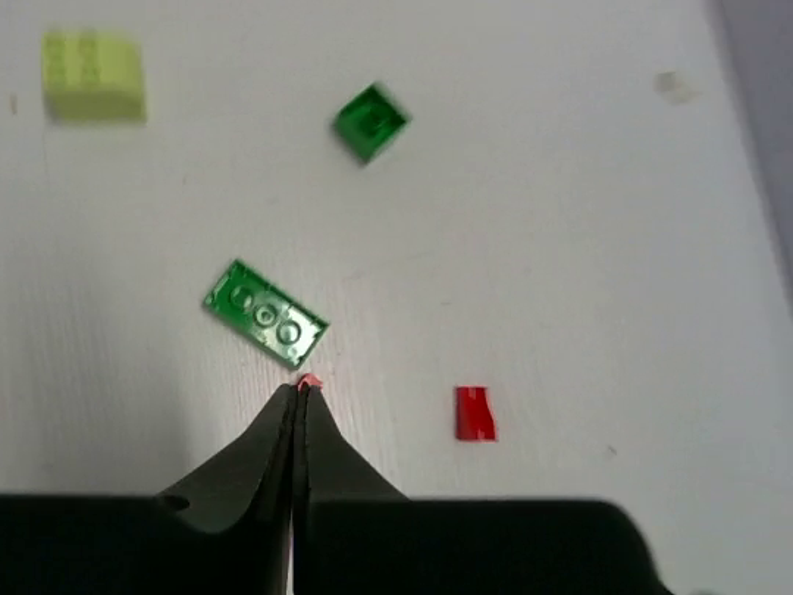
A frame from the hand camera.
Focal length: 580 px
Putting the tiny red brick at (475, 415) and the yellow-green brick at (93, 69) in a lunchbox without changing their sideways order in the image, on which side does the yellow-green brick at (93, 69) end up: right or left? left
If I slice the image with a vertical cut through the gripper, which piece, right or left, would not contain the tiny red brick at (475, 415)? left
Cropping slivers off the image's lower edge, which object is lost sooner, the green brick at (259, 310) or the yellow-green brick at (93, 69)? the green brick
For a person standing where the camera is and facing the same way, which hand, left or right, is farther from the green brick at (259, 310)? right
